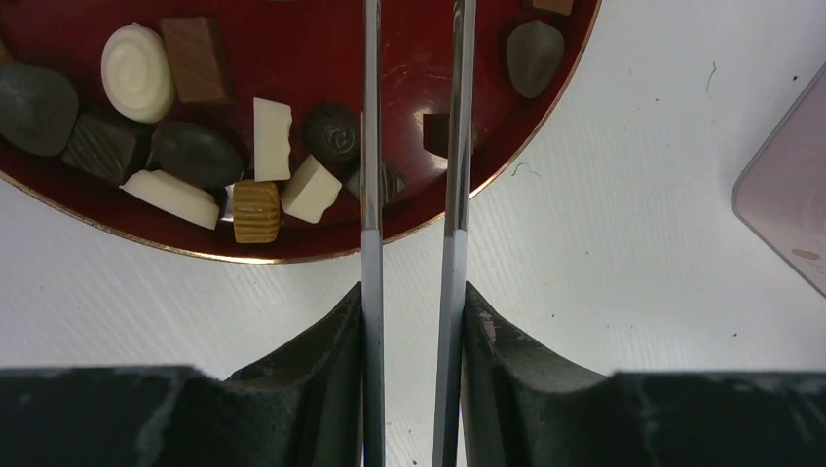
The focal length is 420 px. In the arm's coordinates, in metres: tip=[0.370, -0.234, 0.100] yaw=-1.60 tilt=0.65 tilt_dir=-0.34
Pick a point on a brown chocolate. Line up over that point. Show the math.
Brown chocolate: at (199, 63)
Going straight down, the gripper lands at: (386, 241)
Offset right in the image ≈ -0.075 m
Offset up in the image ≈ 0.081 m
Image right, in the arm's axes = (cos(yaw), sin(yaw)) = (cos(-1.60), sin(-1.60)) = (-0.029, -1.000)
Image up, in the arm's axes = (-sin(yaw), cos(yaw)) = (1.000, -0.029)
Move = offset right * image right + offset up * image up = -0.075 * (-0.029, -1.000) + 0.081 * (1.000, -0.029) = (0.083, 0.073) m
New position = tip + move = (0.370, -0.234) + (0.083, 0.073) = (0.453, -0.161) m
Distance to move = sqrt(0.083^2 + 0.073^2) = 0.111 m
Lined up already (within 0.02 m)? 0.111 >= 0.02, so no
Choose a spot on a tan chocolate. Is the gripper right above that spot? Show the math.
Tan chocolate: at (256, 208)
Going straight down, the gripper lands at: (386, 241)
Offset right in the image ≈ -0.058 m
Offset up in the image ≈ 0.020 m
Image right, in the arm's axes = (cos(yaw), sin(yaw)) = (cos(-1.60), sin(-1.60)) = (-0.029, -1.000)
Image up, in the arm's axes = (-sin(yaw), cos(yaw)) = (1.000, -0.029)
Move = offset right * image right + offset up * image up = -0.058 * (-0.029, -1.000) + 0.020 * (1.000, -0.029) = (0.022, 0.057) m
New position = tip + move = (0.370, -0.234) + (0.022, 0.057) = (0.392, -0.177) m
Distance to move = sqrt(0.022^2 + 0.057^2) = 0.061 m
Lined up (within 0.02 m)? 0.061 >= 0.02, so no
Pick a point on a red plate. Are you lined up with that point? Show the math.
Red plate: at (293, 41)
Going straight down, the gripper lands at: (386, 241)
Offset right in the image ≈ -0.038 m
Offset up in the image ≈ 0.093 m
Image right, in the arm's axes = (cos(yaw), sin(yaw)) = (cos(-1.60), sin(-1.60)) = (-0.029, -1.000)
Image up, in the arm's axes = (-sin(yaw), cos(yaw)) = (1.000, -0.029)
Move = offset right * image right + offset up * image up = -0.038 * (-0.029, -1.000) + 0.093 * (1.000, -0.029) = (0.094, 0.035) m
New position = tip + move = (0.370, -0.234) + (0.094, 0.035) = (0.464, -0.199) m
Distance to move = sqrt(0.094^2 + 0.035^2) = 0.100 m
Lined up (within 0.02 m)? 0.100 >= 0.02, so no
